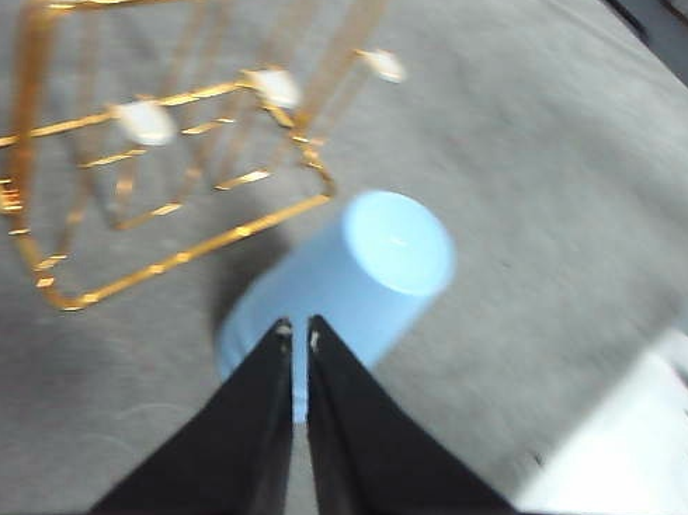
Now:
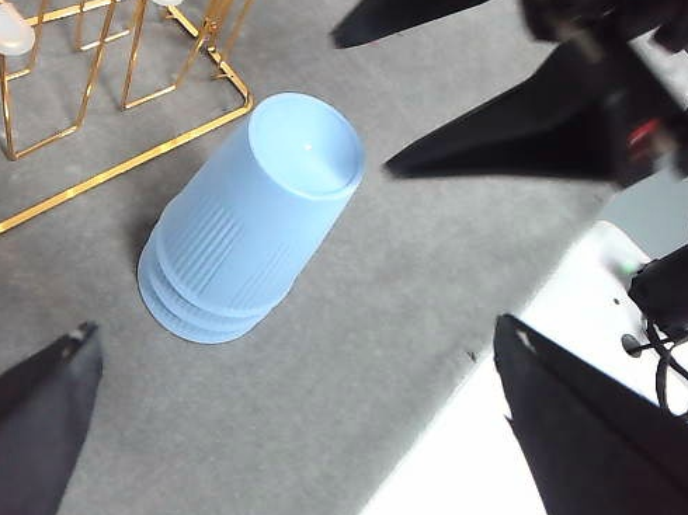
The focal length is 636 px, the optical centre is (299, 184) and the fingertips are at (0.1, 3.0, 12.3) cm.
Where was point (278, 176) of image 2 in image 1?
[370, 267]
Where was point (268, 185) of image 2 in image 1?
[359, 275]
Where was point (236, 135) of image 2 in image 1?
[331, 225]
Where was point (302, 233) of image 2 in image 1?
[386, 323]
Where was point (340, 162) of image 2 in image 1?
[428, 258]
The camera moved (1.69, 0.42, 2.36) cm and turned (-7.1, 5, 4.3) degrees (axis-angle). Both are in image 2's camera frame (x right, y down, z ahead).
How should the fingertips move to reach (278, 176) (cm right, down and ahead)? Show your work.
Same point in image 1: (370, 267)
Lens distortion: small
With the camera's turn undone = (370, 267) rotated by (7.1, -5, -4.3) degrees = (317, 184)
Disparity in x = 317 - 278 = 39 px
Pixels from centre = 317 - 299 = 18 px
Depth = (focal length * move right - pixels from centre * move ahead) / disparity = (636 * 1.69 - 18 * 2.36) / 39 = (1074.84 - 42.48) / 39 = 1032.36 / 39 = 26.5 cm
Right of the camera = (x - centre x) * depth / focal length = (278 - 299) * 26.5 / 636 = -0.9 cm
Down from the camera = (y - centre y) * depth / focal length = (176 - 184) * 26.5 / 636 = -0.3 cm
Offset = (right, down, depth) - fingertips = (-0.9, -0.3, 26.5) - (0.1, 3.0, 12.3) = (-1.0, -3.3, 14.2) cm
Between the fingers? no
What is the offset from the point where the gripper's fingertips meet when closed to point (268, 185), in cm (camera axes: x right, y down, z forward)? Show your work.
Same point in image 1: (359, 275)
Lens distortion: small
With the camera's turn undone = (359, 275) rotated by (7.1, -5, -4.3) degrees = (307, 193)
Disparity in x = 307 - 268 = 39 px
Pixels from centre = 307 - 299 = 8 px
Depth = (focal length * move right - pixels from centre * move ahead) / disparity = (636 * 1.69 - 8 * 2.36) / 39 = (1074.84 - 18.88) / 39 = 1055.96 / 39 = 27.1 cm
Right of the camera = (x - centre x) * depth / focal length = (268 - 299) * 27.1 / 636 = -1.3 cm
Down from the camera = (y - centre y) * depth / focal length = (185 - 184) * 27.1 / 636 = 0.0 cm
Offset = (right, down, depth) - fingertips = (-1.3, 0.0, 27.1) - (0.1, 3.0, 12.3) = (-1.4, -3.0, 14.8) cm
Between the fingers? no
